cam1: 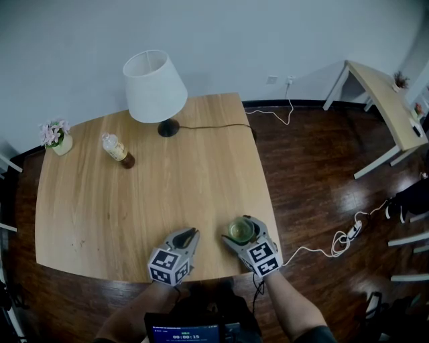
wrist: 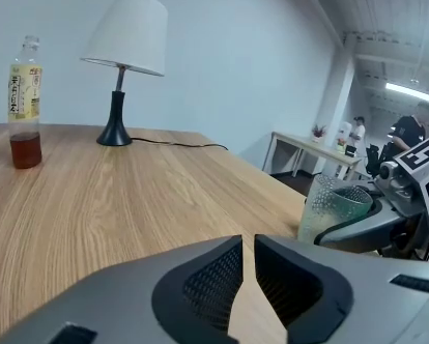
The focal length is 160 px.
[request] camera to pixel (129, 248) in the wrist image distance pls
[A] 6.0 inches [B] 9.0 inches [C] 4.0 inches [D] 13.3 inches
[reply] A
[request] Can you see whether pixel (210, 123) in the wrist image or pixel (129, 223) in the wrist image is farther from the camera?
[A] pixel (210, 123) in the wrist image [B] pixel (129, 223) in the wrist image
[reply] A
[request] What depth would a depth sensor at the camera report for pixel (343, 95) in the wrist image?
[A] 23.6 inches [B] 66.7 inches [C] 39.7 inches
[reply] B
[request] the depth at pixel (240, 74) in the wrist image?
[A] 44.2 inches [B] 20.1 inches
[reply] A
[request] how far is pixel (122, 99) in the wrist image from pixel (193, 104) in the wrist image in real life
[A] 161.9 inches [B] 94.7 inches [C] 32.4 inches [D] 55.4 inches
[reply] C
